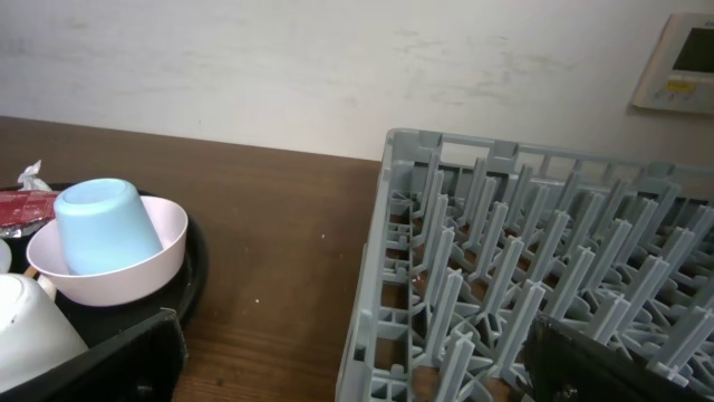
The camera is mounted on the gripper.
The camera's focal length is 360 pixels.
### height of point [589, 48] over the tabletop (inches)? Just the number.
8.3

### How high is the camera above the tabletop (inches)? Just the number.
9.8

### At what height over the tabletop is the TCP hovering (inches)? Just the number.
6.8

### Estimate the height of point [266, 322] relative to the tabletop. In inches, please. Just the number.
0.0

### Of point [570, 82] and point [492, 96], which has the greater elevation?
point [570, 82]

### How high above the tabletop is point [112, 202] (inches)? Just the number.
3.6

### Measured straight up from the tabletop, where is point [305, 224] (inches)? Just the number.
0.0

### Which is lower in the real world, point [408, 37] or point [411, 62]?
point [411, 62]

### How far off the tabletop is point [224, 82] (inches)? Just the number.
4.2

